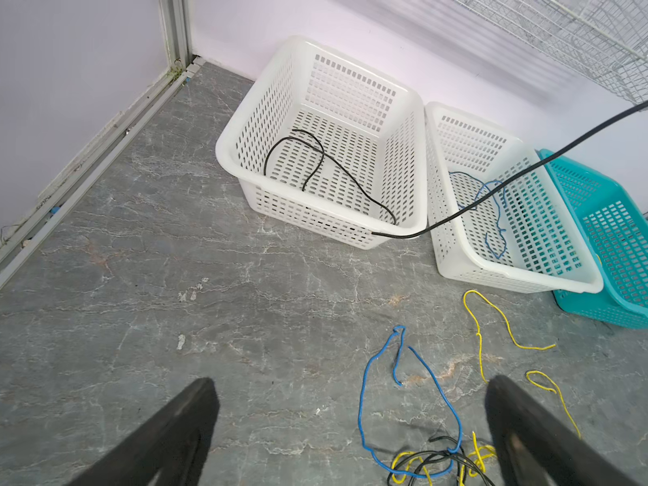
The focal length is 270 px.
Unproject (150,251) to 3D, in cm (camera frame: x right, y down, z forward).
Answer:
(-20.3, 0.9, 34.1)

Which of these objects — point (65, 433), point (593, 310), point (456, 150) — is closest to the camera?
point (65, 433)

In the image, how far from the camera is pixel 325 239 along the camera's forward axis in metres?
0.416

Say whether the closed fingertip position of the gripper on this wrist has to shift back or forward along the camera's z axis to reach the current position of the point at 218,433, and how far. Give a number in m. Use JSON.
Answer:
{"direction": "forward", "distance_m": 0.178}

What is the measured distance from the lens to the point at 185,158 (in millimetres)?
420

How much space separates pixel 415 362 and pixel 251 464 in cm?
21.6

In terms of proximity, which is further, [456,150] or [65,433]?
[456,150]

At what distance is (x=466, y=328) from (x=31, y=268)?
53.4 centimetres

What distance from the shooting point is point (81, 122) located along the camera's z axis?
41.1 cm

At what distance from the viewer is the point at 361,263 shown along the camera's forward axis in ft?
1.353

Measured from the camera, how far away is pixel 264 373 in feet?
1.009

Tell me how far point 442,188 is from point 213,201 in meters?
0.336

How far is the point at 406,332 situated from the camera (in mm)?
375

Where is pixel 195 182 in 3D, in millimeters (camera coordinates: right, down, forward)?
(-181, -80, 404)

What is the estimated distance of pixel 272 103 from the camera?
0.431 m

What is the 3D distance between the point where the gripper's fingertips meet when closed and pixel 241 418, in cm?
23.7

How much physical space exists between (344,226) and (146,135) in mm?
321

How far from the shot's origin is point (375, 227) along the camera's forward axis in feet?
1.028

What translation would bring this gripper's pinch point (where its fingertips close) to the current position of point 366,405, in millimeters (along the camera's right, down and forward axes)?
(44, 126, 222)

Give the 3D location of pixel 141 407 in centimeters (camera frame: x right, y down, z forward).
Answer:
(-16.7, 14.2, 27.0)

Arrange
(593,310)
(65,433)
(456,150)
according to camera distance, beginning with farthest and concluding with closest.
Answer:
(456,150) > (593,310) > (65,433)

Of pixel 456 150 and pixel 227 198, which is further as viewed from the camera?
pixel 456 150

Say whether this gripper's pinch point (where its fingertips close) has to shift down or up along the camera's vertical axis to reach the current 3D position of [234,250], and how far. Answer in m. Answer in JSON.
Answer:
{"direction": "up", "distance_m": 0.040}

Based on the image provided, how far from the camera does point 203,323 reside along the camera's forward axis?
0.317 meters

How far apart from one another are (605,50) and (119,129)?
0.705 m

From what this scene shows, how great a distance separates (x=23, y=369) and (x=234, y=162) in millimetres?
253

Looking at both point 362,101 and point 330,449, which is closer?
point 330,449
